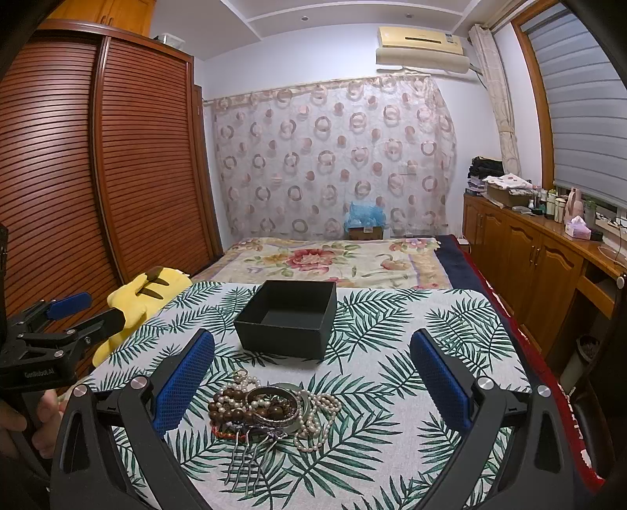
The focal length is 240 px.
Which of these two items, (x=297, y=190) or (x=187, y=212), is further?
(x=297, y=190)

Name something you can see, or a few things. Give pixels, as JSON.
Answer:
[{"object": "wooden wardrobe", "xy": [98, 176]}]

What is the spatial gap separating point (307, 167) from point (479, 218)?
1604mm

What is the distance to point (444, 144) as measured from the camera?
1751mm

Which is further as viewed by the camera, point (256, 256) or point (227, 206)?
point (227, 206)

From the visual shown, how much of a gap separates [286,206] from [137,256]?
1.591 meters

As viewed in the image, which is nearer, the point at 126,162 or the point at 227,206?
the point at 126,162

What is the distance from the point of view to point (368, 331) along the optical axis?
0.361 metres

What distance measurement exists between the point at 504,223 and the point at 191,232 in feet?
6.733

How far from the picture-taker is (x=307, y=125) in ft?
6.377

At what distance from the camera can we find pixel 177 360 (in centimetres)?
8.2

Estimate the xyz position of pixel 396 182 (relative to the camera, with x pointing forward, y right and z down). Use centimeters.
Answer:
(201.5, 76.7, -75.1)

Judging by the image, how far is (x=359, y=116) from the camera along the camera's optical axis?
1.840 meters

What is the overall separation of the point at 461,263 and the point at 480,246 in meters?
0.848

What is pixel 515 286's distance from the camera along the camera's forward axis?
114.4 cm

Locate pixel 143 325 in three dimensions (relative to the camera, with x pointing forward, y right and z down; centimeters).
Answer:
(41.5, -36.3, 12.9)

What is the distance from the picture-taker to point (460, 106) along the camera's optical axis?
5.139 ft

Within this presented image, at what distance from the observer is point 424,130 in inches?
68.93
